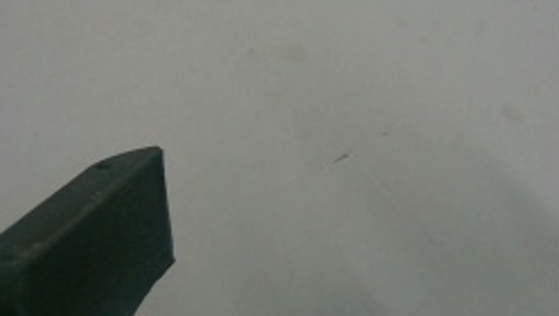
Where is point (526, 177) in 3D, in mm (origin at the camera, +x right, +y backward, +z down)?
(93, -174, 7)

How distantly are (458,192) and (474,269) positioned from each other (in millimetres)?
28

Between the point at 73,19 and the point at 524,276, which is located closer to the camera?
the point at 524,276

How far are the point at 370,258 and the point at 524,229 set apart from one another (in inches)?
2.22

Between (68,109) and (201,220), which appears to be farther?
(68,109)

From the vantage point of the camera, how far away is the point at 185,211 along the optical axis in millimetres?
175

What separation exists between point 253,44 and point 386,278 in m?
0.111

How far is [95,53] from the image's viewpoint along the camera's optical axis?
0.209 meters

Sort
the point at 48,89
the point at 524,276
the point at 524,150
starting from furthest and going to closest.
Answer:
1. the point at 48,89
2. the point at 524,150
3. the point at 524,276

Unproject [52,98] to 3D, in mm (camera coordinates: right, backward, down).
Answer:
(-86, -199, -23)

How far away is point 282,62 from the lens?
20.4 centimetres

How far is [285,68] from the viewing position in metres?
0.202

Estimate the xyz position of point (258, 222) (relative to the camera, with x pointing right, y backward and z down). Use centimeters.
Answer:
(-0.7, -17.2, 2.2)

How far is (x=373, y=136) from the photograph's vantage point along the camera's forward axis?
0.608 feet

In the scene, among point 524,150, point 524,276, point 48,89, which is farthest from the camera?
point 48,89

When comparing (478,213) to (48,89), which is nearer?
(478,213)

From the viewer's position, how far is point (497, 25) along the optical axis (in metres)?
0.209

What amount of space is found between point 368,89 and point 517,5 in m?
0.089

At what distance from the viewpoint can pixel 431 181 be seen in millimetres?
175

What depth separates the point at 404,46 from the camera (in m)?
0.205

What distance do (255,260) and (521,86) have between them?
0.129 metres

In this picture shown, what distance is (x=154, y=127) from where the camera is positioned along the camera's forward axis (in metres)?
0.191
